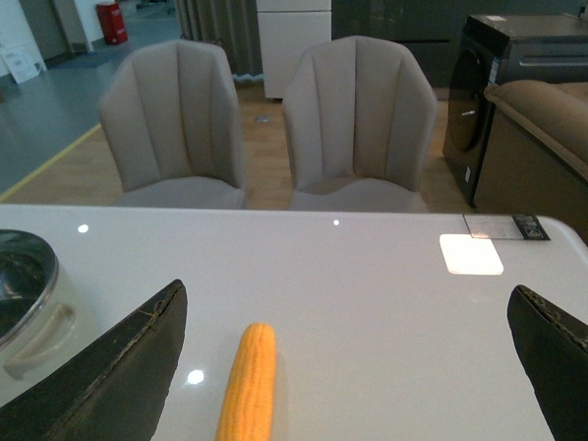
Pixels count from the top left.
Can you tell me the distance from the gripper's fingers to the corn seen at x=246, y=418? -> 315 mm
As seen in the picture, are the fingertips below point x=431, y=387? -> no
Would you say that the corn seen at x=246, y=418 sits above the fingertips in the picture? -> no
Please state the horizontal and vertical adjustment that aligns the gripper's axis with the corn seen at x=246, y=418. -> 71 mm left, 275 mm down
